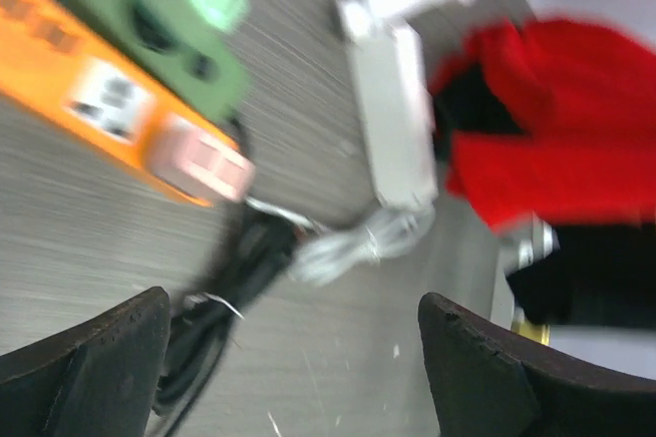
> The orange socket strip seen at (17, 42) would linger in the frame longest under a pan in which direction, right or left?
left
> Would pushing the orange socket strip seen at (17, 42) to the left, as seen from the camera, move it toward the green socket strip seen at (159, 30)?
no
